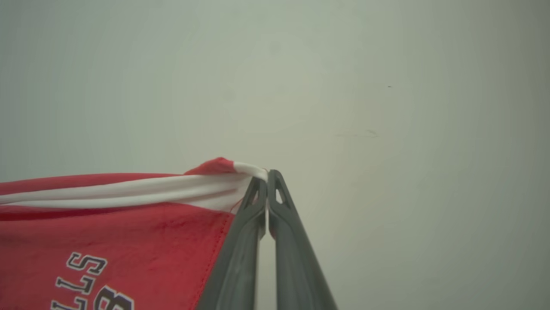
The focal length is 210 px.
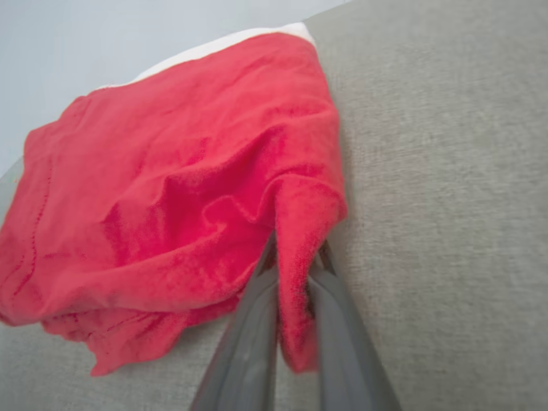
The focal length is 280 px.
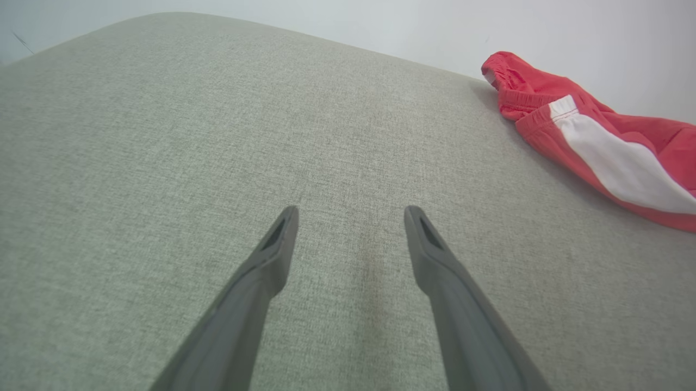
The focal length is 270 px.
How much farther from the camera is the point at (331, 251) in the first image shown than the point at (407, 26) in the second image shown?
27.5 centimeters
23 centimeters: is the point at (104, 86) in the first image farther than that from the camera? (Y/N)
Y
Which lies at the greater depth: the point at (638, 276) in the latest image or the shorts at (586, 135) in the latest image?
the shorts at (586, 135) in the latest image
